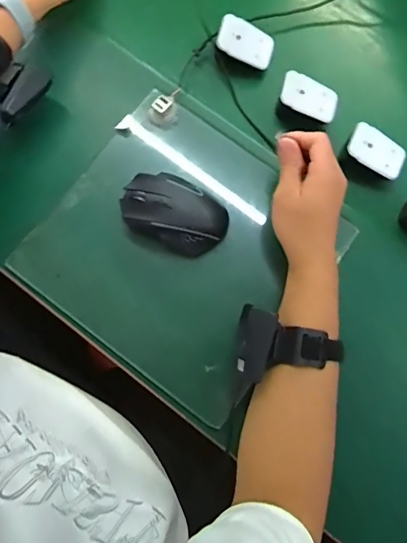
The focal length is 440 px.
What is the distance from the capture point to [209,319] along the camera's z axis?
1.560 feet

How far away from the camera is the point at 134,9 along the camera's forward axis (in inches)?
35.68

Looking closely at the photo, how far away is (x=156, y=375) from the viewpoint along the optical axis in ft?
1.587

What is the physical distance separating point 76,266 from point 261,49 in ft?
1.120

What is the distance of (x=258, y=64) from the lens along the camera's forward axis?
53.4cm

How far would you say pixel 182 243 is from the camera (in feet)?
1.611

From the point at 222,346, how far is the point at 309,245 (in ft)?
0.457

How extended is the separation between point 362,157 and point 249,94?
0.541 feet

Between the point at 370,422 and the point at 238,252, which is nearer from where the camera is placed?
the point at 238,252

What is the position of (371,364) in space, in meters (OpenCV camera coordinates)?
(0.403, 0.222, 1.056)

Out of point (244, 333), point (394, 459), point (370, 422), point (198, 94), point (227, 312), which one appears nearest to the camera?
point (244, 333)

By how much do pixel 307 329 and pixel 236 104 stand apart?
307mm

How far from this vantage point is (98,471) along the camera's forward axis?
1.383 feet

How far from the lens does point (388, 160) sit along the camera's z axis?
0.497m

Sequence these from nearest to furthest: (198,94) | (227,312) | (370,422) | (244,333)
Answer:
(244,333), (227,312), (198,94), (370,422)

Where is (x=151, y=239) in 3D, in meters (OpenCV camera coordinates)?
(-0.060, -0.037, 0.509)

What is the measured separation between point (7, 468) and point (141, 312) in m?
0.196

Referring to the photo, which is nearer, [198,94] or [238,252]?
[238,252]

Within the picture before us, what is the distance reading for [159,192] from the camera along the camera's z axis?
1.553ft

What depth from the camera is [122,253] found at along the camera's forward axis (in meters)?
0.512

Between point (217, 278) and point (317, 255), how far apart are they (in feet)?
0.369

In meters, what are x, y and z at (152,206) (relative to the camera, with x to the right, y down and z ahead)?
(-0.054, -0.069, 0.471)

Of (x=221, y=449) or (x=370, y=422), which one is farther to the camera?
(x=370, y=422)
